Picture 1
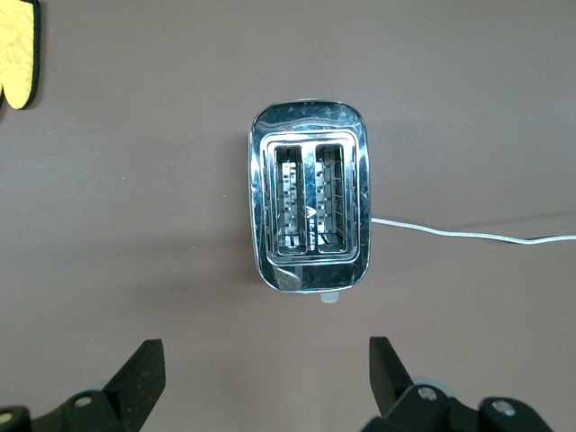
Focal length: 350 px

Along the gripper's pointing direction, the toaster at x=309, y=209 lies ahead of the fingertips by 11.4 inches.
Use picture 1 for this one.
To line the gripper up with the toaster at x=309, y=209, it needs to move 1.5 inches to the right.
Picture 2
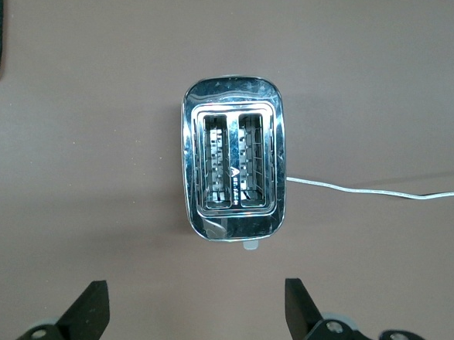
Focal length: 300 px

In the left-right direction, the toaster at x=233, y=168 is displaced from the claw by 1.5 inches to the right.
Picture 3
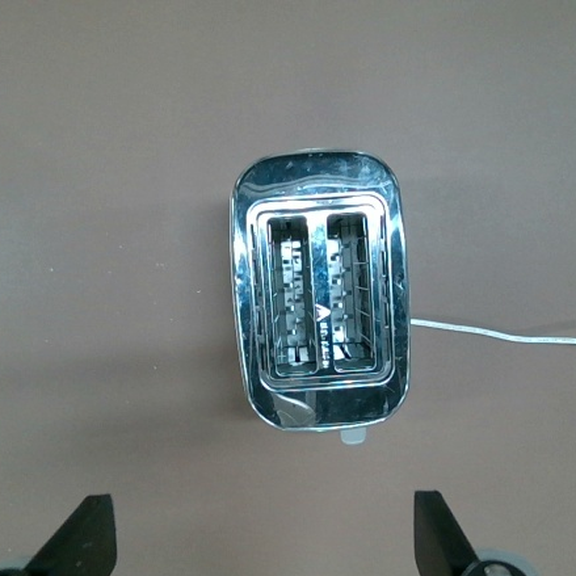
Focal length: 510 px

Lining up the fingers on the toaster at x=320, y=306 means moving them 1.3 inches to the right and 1.4 inches up.
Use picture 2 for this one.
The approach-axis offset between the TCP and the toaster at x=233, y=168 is 11.4 inches.
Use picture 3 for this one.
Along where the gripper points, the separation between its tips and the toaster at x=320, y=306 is 11.2 inches.
